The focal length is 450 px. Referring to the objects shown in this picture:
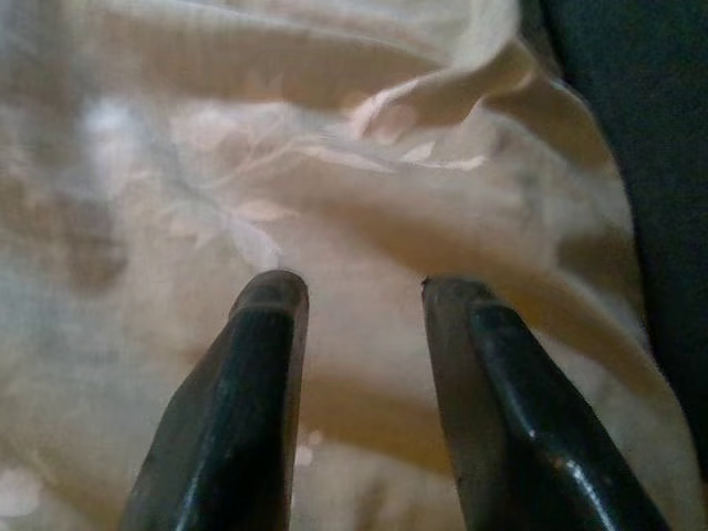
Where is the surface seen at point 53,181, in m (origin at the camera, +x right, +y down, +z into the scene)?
(-0.120, -0.031, 0.176)

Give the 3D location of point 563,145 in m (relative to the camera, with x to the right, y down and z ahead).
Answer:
(0.098, -0.052, 0.205)

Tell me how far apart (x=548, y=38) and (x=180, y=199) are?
9.66 inches

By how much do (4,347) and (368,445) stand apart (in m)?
0.129

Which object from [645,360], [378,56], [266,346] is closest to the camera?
[266,346]

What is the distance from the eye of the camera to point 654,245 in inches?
7.98

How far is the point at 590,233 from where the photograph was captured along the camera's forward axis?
18.2 centimetres

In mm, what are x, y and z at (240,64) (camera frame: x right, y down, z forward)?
(-51, -87, 200)

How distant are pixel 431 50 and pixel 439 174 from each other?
6.9 centimetres

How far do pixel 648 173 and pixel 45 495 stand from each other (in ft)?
0.906

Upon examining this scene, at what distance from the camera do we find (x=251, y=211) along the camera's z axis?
6.87 inches

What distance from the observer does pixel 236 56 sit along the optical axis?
7.91 inches

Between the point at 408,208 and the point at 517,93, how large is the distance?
0.270 ft

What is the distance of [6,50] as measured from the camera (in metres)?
0.201

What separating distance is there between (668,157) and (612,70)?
0.063 m

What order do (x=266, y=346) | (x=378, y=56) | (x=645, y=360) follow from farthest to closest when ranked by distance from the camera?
(x=378, y=56), (x=645, y=360), (x=266, y=346)

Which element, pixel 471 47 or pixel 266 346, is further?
pixel 471 47

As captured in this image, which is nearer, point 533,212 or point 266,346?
point 266,346

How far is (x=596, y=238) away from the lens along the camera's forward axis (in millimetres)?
184

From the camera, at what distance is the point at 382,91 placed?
0.632ft

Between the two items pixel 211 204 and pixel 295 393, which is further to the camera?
pixel 211 204

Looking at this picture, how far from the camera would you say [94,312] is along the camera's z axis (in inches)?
6.20

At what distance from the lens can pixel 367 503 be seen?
142 millimetres
